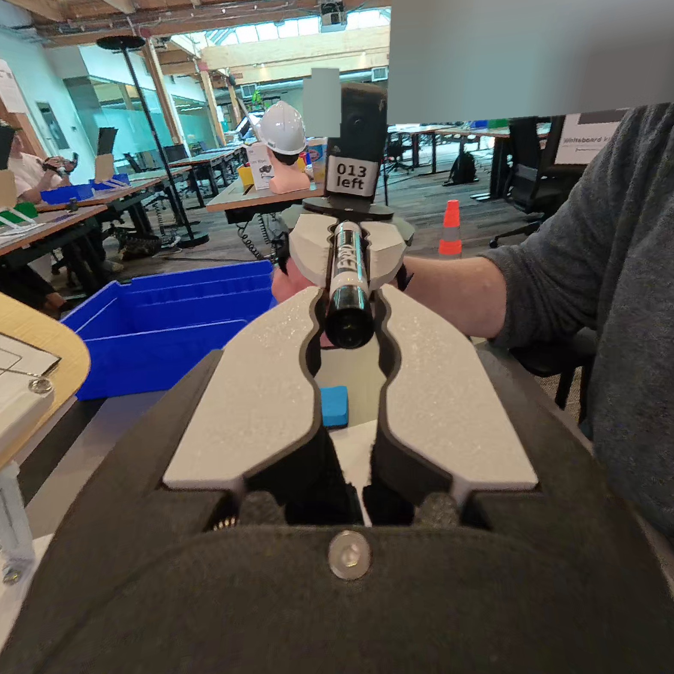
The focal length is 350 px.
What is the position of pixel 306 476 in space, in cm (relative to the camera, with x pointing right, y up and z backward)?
(-0.6, -2.9, -7.5)

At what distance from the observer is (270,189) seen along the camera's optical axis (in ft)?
5.645

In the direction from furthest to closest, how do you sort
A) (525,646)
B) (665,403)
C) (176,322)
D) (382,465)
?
(176,322) > (665,403) > (382,465) > (525,646)

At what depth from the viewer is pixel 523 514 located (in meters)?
0.058

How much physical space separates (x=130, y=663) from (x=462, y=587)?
0.134 feet

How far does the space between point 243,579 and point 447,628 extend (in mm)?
27

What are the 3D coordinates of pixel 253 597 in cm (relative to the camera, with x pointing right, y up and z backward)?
(-1.1, -3.4, -4.7)

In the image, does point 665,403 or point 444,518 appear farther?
point 665,403

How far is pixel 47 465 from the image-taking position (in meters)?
0.420

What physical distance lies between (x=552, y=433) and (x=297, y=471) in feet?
0.173

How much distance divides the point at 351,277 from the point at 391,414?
3.03 inches

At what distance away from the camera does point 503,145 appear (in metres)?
3.326

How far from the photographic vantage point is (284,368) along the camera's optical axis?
88mm

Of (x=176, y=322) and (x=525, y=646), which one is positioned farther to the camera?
(x=176, y=322)

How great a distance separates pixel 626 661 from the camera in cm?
4.1

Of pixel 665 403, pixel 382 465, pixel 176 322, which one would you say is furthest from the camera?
pixel 176 322

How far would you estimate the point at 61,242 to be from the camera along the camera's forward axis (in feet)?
7.492

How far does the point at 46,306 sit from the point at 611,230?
328.6 centimetres

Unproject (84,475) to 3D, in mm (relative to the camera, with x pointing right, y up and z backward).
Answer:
(-277, -150, -402)

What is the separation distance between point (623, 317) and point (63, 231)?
9.809ft

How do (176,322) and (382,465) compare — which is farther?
(176,322)

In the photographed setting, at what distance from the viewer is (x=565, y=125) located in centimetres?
62.4

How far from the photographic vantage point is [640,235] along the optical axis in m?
0.270
